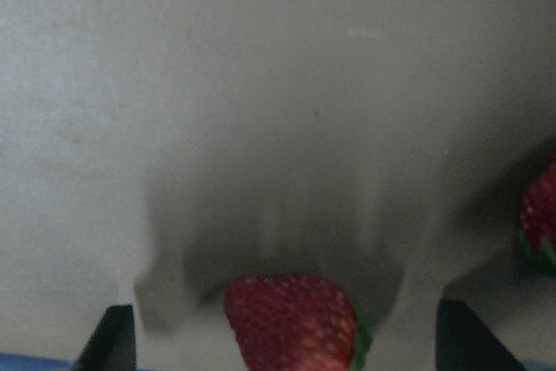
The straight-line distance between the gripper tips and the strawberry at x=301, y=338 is 42 mm.
